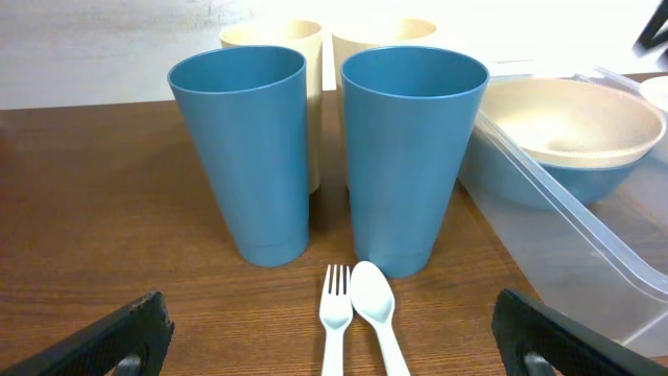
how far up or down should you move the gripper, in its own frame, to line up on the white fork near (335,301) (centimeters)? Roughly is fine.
12 cm down
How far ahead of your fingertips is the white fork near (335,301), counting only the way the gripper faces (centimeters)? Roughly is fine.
Approximately 13 cm
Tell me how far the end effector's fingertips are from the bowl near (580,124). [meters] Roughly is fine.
Approximately 0.42 m
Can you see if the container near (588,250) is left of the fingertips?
Nope
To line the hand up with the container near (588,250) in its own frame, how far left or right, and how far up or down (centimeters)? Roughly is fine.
16 cm right / 5 cm down
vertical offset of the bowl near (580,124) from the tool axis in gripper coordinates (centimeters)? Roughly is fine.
3 cm down
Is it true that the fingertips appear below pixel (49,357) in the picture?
Nope
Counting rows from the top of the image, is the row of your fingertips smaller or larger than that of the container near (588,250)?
Larger
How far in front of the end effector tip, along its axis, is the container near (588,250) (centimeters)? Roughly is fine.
Approximately 10 cm
